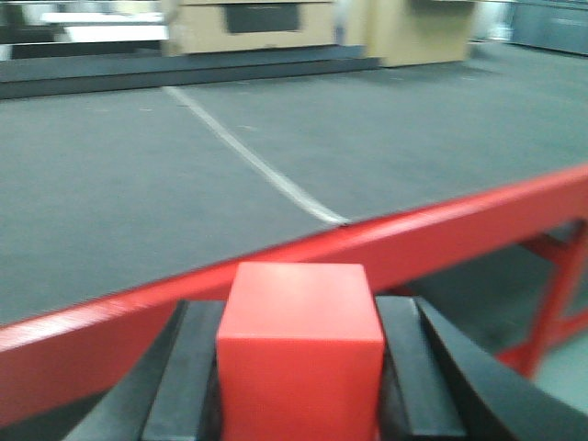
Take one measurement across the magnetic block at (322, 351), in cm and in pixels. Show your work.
Real size ≈ 3.3 cm
Edge pixels: (217, 351), (383, 351)
Size in pixels = 383 - 217 = 166 px
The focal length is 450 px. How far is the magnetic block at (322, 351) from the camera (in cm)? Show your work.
Distance = focal length * real size / size in pixels = 450 * 3.3 / 166 = 8.9 cm
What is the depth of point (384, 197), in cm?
70.8
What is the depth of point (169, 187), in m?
0.727
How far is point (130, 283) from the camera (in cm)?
50.5
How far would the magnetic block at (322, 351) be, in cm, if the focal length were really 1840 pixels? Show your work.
Distance = focal length * real size / size in pixels = 1840 * 3.3 / 166 = 36.6 cm
